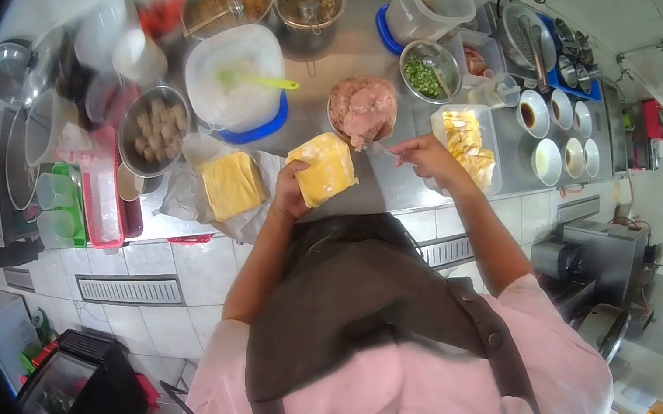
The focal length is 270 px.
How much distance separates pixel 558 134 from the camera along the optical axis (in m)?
0.702

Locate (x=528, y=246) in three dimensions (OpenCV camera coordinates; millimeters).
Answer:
(1712, 374, 1884)

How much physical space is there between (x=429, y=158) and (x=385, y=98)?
15.5cm

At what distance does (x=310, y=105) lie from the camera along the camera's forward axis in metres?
0.592

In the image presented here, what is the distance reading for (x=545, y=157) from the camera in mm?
713

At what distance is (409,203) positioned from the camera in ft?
2.219

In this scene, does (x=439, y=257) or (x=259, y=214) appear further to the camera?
(x=439, y=257)

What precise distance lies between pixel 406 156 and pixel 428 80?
11.45 inches

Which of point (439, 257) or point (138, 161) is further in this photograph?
point (439, 257)

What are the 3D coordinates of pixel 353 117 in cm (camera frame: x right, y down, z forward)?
(4.0, -17.1, 49.1)

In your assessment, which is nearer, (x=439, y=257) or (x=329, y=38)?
(x=329, y=38)

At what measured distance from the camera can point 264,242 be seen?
18.51 inches

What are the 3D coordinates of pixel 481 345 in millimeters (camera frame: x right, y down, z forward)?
(113, 112, 167)

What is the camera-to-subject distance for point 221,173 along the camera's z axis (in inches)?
21.65

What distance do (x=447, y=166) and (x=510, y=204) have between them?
5.874 ft

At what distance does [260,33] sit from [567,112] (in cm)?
108.8

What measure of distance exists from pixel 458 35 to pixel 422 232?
4.231ft

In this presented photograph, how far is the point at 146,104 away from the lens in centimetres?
47.7

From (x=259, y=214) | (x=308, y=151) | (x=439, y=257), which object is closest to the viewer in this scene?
(x=308, y=151)

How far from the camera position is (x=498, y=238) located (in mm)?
355

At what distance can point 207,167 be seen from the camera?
0.548 metres

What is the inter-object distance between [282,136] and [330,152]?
0.139 metres

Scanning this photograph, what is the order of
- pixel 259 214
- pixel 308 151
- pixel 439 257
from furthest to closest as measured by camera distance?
pixel 439 257, pixel 259 214, pixel 308 151
